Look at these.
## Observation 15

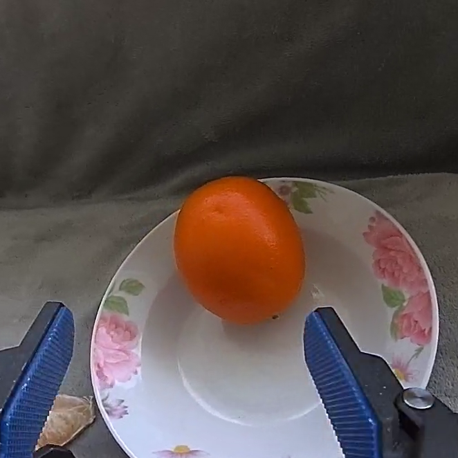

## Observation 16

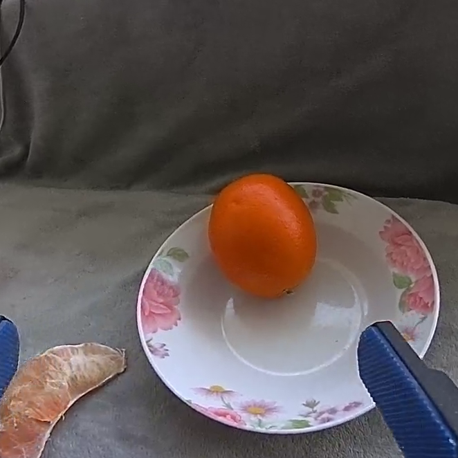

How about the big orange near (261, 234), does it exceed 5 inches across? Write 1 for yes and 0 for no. 0
